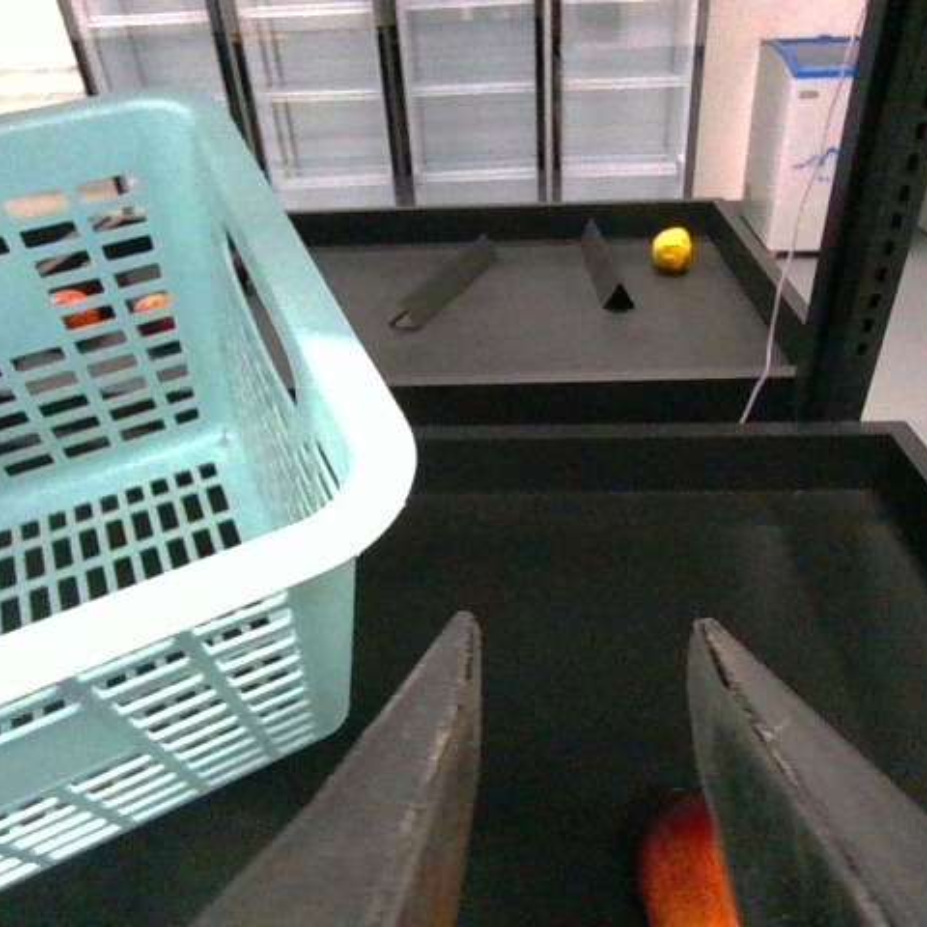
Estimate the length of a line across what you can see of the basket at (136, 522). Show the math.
Actual size ≈ 28.3 cm
Edges: (158, 95), (158, 814)
Size in the image = 814 - 95 = 719 px
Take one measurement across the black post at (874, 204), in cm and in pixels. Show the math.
Actual size ≈ 7.4 cm
Edges: (833, 193), (917, 217)
Size in the image = √((917 - 833)² + (217 - 193)²) = 87 px
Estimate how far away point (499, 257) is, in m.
1.393
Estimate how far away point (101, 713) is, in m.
0.199
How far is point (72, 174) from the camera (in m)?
0.319
